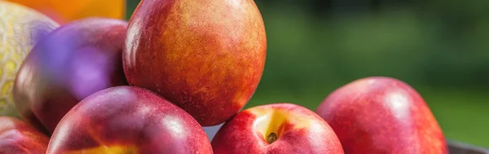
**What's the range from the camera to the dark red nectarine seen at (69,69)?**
39.1 centimeters.

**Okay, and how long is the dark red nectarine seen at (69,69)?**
6.4 centimeters.

